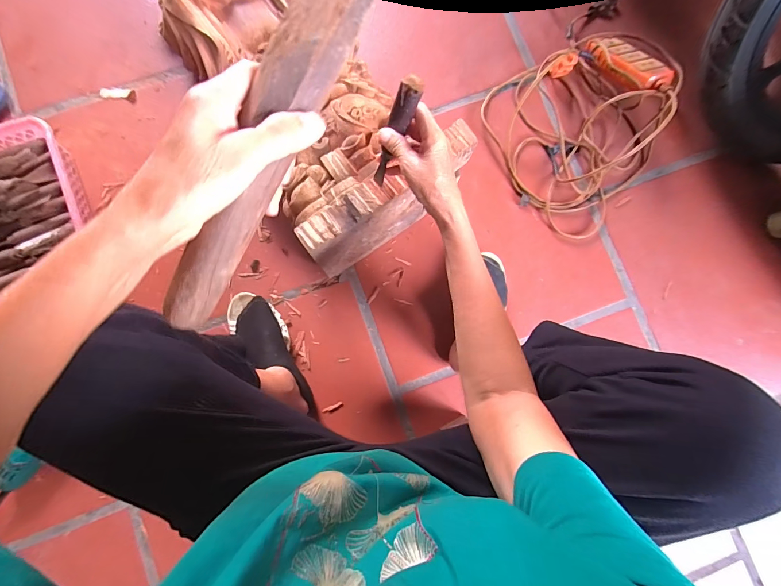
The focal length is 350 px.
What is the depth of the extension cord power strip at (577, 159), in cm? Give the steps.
Endpoints: (645, 39), (526, 204)
True size ≈ 38.9 cm
Size in pixels = √((645 − 526)² + (204 − 39)²) = 203 px
Distance from the camera = focal length × true size / size in pixels = 350 × 38.9 / 203 = 67.1 cm
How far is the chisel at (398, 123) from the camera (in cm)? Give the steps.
Endpoints: (415, 75), (378, 185)
True size ≈ 14.0 cm
Size in pixels = √((415 − 378)² + (185 − 75)²) = 116 px
Distance from the camera = focal length × true size / size in pixels = 350 × 14.0 / 116 = 42.2 cm
